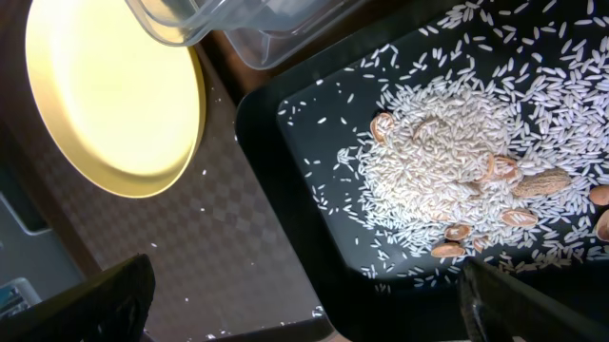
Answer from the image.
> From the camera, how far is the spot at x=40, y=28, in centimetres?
approximately 26.1 centimetres
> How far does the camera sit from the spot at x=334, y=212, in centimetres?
approximately 23.0 centimetres
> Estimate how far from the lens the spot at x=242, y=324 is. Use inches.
approximately 12.0 inches
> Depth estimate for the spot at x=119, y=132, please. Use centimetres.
approximately 28.4 centimetres
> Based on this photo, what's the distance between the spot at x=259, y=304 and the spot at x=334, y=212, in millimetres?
approximately 128 millimetres
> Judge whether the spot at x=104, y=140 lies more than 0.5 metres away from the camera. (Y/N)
N
